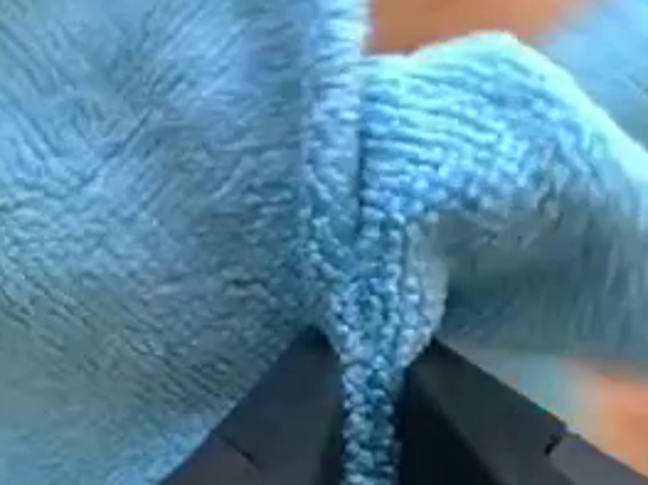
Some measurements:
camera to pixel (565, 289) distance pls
4.1 inches
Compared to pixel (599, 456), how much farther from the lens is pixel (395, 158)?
1.0 inches
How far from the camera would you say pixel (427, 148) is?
3.8 inches
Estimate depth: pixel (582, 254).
4.0 inches
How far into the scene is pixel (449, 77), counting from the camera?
3.9 inches
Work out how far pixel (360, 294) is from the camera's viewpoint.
3.8 inches
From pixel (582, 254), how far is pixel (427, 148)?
1.0 inches
